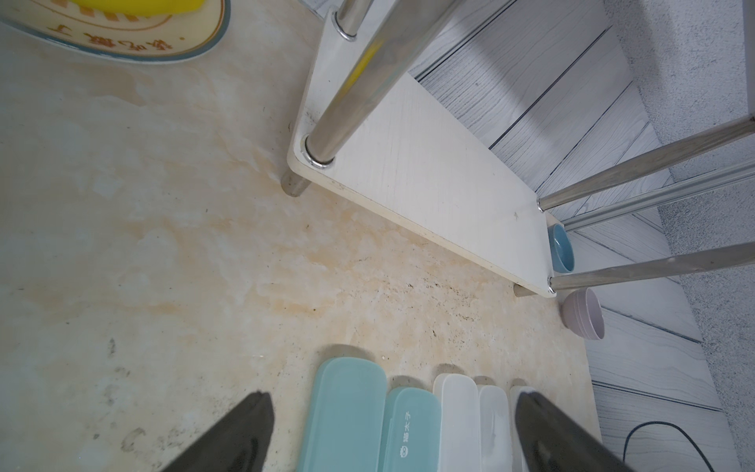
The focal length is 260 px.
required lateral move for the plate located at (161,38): left
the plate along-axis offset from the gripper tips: 20.5 cm
